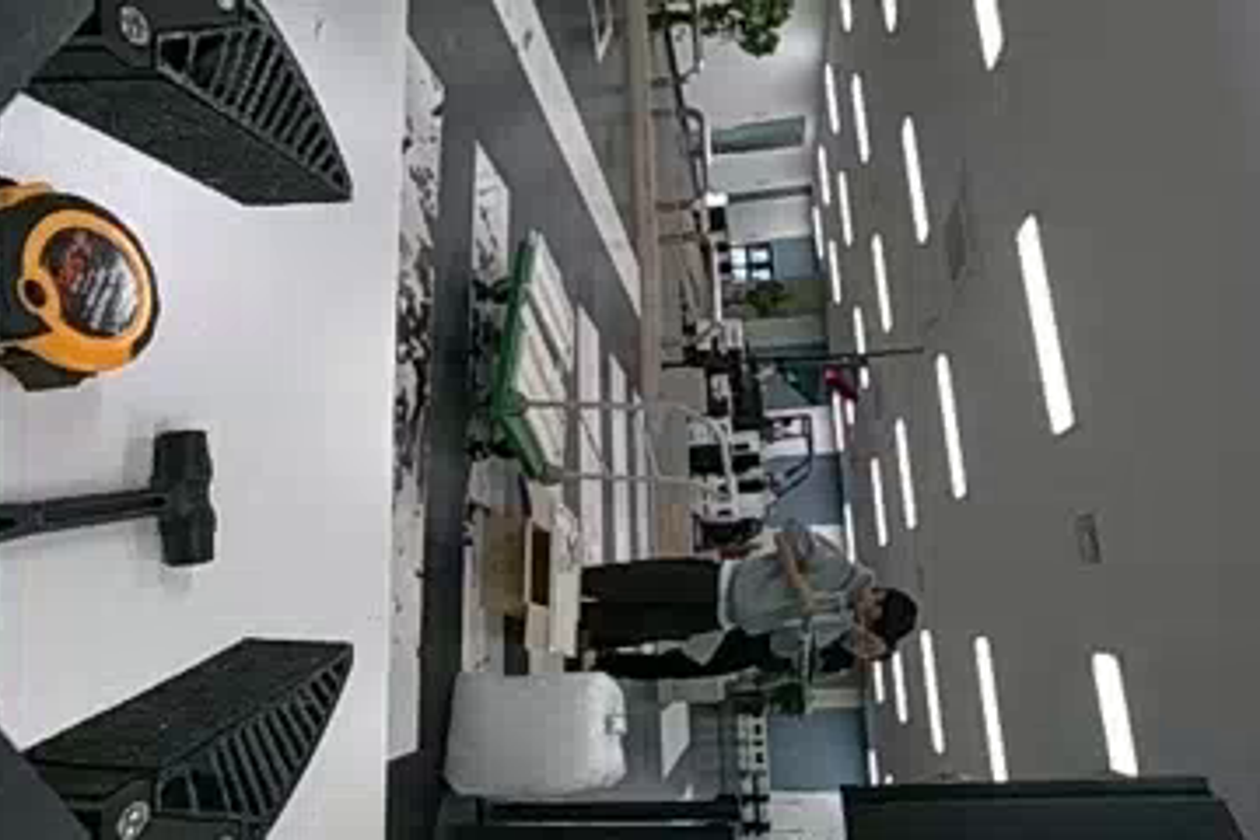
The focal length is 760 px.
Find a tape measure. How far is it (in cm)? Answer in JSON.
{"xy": [75, 299], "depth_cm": 31.2}
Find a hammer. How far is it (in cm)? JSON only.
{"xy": [173, 502], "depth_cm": 39.0}
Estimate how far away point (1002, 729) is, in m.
5.761
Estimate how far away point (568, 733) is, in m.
2.265
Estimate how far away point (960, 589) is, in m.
6.796
